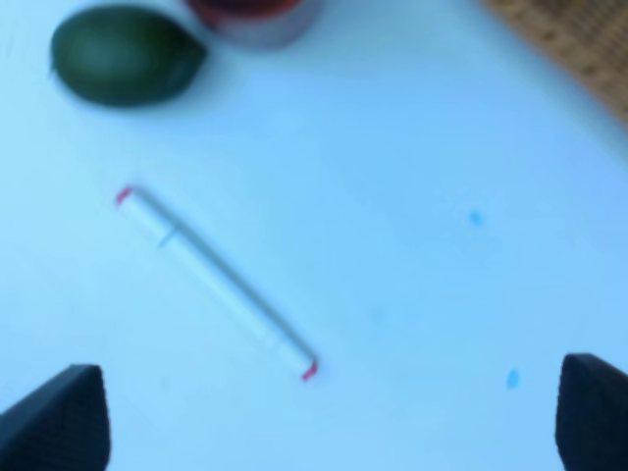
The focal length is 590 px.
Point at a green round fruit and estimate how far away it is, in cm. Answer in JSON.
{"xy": [129, 55], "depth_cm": 29.1}
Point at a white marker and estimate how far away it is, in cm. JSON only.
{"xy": [217, 283], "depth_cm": 34.5}
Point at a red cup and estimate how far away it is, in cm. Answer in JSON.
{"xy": [250, 15], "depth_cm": 27.3}
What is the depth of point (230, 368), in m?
0.351
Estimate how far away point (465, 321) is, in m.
0.356
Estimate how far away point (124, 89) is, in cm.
29.8
